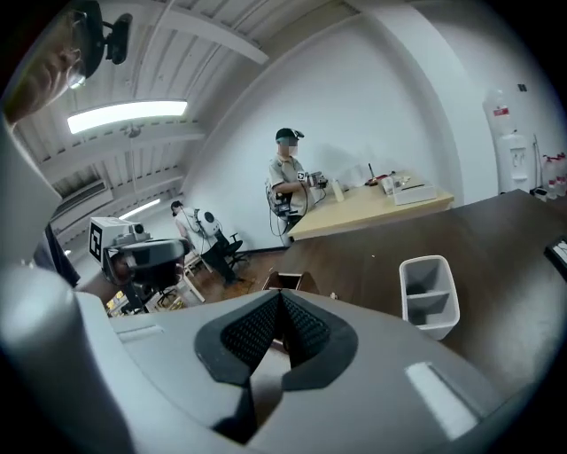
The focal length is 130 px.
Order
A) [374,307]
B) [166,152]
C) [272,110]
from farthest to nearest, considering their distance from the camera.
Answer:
[166,152], [272,110], [374,307]

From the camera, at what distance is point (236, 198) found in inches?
98.50

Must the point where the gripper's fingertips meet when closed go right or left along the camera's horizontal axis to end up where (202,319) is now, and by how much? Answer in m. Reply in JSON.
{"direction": "left", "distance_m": 0.040}

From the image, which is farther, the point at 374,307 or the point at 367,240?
the point at 367,240

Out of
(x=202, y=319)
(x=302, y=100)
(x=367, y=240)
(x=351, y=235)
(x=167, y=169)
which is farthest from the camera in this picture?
(x=167, y=169)

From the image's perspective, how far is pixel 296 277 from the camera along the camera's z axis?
0.967ft

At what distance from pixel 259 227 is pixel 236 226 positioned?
0.684 meters

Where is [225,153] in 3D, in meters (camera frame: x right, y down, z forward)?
(-1.017, -1.265, 2.125)

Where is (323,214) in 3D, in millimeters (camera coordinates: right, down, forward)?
(319, -82, 1008)

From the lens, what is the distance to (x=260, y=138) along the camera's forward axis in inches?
67.12

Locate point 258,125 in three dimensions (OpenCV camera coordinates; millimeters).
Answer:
(-340, -1392, 1615)

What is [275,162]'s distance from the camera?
1.179m

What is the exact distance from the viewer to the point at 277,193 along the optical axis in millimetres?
1233

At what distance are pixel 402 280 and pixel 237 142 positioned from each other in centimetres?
241.6

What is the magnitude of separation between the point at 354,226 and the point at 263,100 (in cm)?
191.5

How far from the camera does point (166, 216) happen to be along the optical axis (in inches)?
141.84

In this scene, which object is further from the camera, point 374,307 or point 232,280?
point 232,280

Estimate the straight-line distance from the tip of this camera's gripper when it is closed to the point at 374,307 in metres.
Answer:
0.273

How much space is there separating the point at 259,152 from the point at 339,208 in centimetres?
150.6

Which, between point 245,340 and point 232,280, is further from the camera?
point 232,280

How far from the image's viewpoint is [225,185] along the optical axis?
2488mm

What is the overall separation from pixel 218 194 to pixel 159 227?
2.713m

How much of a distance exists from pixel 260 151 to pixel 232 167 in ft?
2.267

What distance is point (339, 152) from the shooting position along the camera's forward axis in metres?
1.339

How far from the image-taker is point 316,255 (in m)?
0.538

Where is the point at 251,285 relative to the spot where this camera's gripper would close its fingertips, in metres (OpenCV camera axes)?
(-0.468, 0.862, 1.797)

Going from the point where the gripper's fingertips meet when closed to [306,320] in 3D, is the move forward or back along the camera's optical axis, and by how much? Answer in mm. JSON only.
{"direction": "back", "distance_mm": 33}
